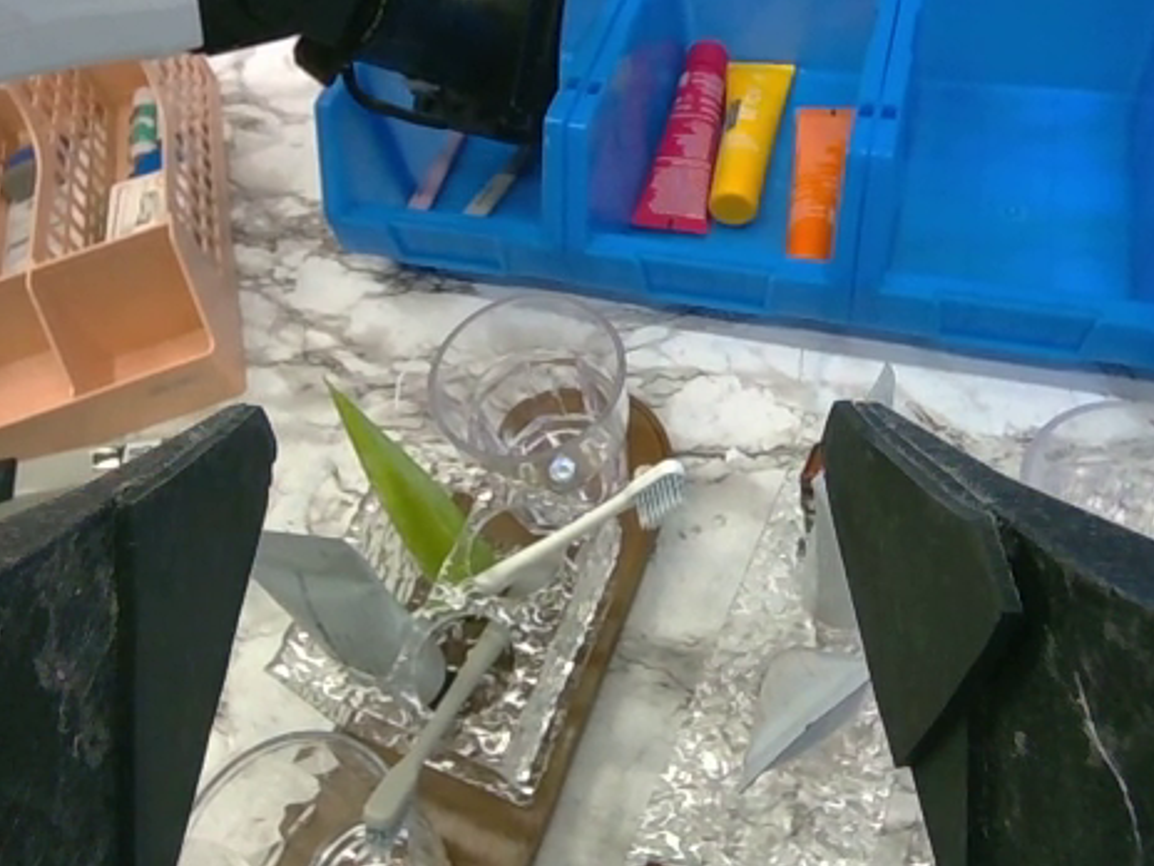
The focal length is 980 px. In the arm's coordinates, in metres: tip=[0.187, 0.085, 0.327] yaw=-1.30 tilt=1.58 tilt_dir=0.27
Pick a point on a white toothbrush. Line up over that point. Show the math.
White toothbrush: at (565, 531)
Spot straight below the gripper: (689, 810)
Error right in the picture ≈ -0.034 m
Error up in the picture ≈ 0.083 m
Picture right, in the arm's axes = (cos(yaw), sin(yaw)) = (cos(-1.30), sin(-1.30)) = (0.267, -0.964)
Picture up, in the arm's axes = (-sin(yaw), cos(yaw)) = (0.964, 0.267)
Move = error right × picture right + error up × picture up = -0.034 × (0.267, -0.964) + 0.083 × (0.964, 0.267) = (0.071, 0.055) m
Target = tip + move = (0.187, 0.085) + (0.071, 0.055) = (0.258, 0.140) m
Distance to move = √(0.071² + 0.055²) = 0.090 m
Lined up to begin with (within 0.02 m)? 0.090 ≥ 0.02, so no
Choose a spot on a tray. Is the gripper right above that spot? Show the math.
Tray: at (508, 844)
Spot straight below the gripper: (689, 810)
Error right in the picture ≈ -0.075 m
Error up in the picture ≈ 0.000 m
Picture right, in the arm's axes = (cos(yaw), sin(yaw)) = (cos(-1.30), sin(-1.30)) = (0.267, -0.964)
Picture up, in the arm's axes = (-sin(yaw), cos(yaw)) = (0.964, 0.267)
Move = error right × picture right + error up × picture up = -0.075 × (0.267, -0.964) + 0.000 × (0.964, 0.267) = (-0.020, 0.072) m
Target = tip + move = (0.187, 0.085) + (-0.020, 0.072) = (0.167, 0.157) m
Distance to move = √((-0.020)² + 0.072²) = 0.075 m
Lined up (within 0.02 m)? 0.075 ≥ 0.02, so no
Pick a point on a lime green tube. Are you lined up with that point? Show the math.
Lime green tube: at (394, 481)
Spot straight below the gripper: (689, 810)
Error right in the picture ≈ -0.090 m
Error up in the picture ≈ 0.092 m
Picture right, in the arm's axes = (cos(yaw), sin(yaw)) = (cos(-1.30), sin(-1.30)) = (0.267, -0.964)
Picture up, in the arm's axes = (-sin(yaw), cos(yaw)) = (0.964, 0.267)
Move = error right × picture right + error up × picture up = -0.090 × (0.267, -0.964) + 0.092 × (0.964, 0.267) = (0.065, 0.111) m
Target = tip + move = (0.187, 0.085) + (0.065, 0.111) = (0.252, 0.196) m
Distance to move = √(0.065² + 0.111²) = 0.129 m
Lined up (within 0.02 m)? 0.129 ≥ 0.02, so no
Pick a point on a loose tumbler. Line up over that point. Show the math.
Loose tumbler: at (1147, 481)
Spot straight below the gripper: (689, 810)
Error right in the picture ≈ 0.217 m
Error up in the picture ≈ 0.137 m
Picture right, in the arm's axes = (cos(yaw), sin(yaw)) = (cos(-1.30), sin(-1.30)) = (0.267, -0.964)
Picture up, in the arm's axes = (-sin(yaw), cos(yaw)) = (0.964, 0.267)
Move = error right × picture right + error up × picture up = 0.217 × (0.267, -0.964) + 0.137 × (0.964, 0.267) = (0.190, -0.173) m
Target = tip + move = (0.187, 0.085) + (0.190, -0.173) = (0.377, -0.088) m
Distance to move = √(0.190² + (-0.173)²) = 0.257 m
Lined up to begin with (within 0.02 m)? 0.257 ≥ 0.02, so no
